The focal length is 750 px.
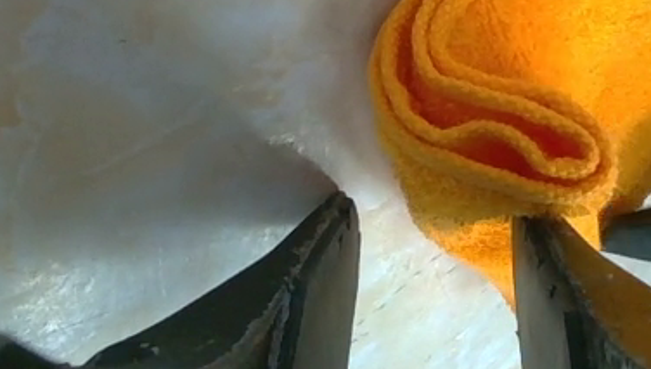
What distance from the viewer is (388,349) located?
0.210 meters

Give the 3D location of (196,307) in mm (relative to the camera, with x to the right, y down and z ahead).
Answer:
(-15, 14, 94)

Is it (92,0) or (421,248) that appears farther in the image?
(421,248)

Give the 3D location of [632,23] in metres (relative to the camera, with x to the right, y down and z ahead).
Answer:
(0.063, -0.033, 0.145)

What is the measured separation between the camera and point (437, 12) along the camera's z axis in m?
0.124

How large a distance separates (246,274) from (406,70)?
49 mm

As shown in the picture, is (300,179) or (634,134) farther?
(634,134)

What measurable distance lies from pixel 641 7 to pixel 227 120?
0.087 metres

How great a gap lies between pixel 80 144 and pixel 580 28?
9.3 cm

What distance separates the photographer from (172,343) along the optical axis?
0.079 metres

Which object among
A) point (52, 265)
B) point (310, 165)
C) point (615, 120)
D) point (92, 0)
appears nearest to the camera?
point (92, 0)

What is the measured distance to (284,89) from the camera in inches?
4.80

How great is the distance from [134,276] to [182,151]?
0.025 m

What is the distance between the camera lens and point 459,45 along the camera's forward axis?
0.130 meters

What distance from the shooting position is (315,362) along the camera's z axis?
0.100m

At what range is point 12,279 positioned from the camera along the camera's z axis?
4.50 inches

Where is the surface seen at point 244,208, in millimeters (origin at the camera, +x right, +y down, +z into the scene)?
(-13, 4, 135)

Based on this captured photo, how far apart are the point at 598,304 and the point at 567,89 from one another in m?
0.072

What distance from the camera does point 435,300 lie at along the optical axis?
0.687 feet

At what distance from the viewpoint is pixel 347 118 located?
13.6cm

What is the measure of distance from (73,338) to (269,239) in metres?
0.036

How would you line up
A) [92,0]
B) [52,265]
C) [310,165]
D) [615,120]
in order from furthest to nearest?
[615,120] > [310,165] > [52,265] > [92,0]

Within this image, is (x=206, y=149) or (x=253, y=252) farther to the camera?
(x=253, y=252)
